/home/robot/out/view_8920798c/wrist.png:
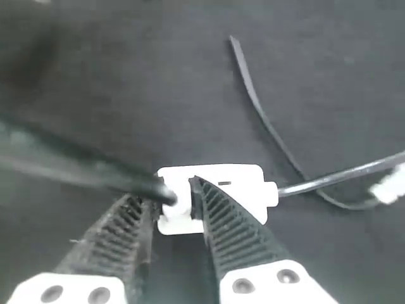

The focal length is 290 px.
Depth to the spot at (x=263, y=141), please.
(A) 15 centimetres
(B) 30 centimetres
(A) 15 centimetres
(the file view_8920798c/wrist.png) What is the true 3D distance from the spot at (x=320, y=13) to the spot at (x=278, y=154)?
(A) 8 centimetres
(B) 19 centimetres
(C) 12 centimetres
(A) 8 centimetres
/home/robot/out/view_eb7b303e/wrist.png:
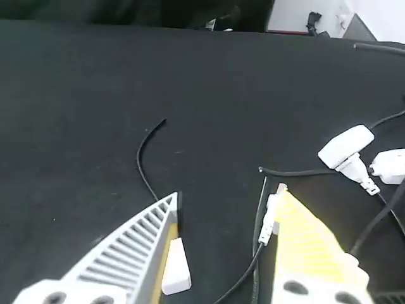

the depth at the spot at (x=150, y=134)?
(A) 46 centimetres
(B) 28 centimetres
(B) 28 centimetres
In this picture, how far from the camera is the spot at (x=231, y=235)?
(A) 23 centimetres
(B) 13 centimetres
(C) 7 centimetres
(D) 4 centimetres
(A) 23 centimetres
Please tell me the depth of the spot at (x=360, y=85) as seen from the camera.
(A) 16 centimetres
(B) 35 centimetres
(B) 35 centimetres
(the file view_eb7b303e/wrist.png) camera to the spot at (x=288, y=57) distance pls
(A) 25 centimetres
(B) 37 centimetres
(B) 37 centimetres
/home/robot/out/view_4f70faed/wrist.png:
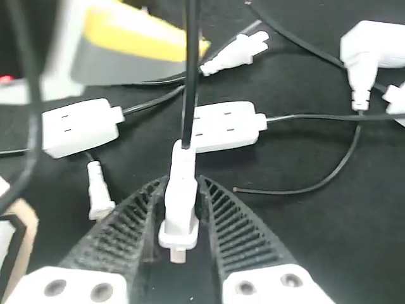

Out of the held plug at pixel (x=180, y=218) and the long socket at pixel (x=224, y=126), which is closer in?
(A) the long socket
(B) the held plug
(B) the held plug
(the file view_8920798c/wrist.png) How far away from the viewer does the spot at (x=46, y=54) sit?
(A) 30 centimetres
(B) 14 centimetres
(B) 14 centimetres
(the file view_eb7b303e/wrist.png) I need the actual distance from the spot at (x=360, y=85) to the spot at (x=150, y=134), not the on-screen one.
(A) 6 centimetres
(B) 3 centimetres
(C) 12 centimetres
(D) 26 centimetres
(D) 26 centimetres
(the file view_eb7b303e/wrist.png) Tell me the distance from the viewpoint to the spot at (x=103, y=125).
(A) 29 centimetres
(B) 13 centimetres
(A) 29 centimetres
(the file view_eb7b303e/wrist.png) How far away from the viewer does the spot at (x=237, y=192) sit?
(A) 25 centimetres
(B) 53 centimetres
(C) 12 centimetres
(A) 25 centimetres
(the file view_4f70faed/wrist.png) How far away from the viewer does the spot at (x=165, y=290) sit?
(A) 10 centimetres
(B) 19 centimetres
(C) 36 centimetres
(B) 19 centimetres
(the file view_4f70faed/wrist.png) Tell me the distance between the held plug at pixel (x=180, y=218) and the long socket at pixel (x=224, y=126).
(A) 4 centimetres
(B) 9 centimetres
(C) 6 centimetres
(B) 9 centimetres
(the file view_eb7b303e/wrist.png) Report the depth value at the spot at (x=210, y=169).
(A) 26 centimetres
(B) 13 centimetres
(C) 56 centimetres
(A) 26 centimetres
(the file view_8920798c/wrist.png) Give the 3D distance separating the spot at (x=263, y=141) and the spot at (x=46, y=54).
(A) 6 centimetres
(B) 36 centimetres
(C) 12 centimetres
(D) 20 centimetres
(C) 12 centimetres
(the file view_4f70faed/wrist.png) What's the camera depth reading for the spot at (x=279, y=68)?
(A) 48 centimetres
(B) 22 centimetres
(B) 22 centimetres
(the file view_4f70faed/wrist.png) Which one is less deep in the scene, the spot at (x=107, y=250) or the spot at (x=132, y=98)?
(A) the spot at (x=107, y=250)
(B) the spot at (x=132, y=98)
(A) the spot at (x=107, y=250)
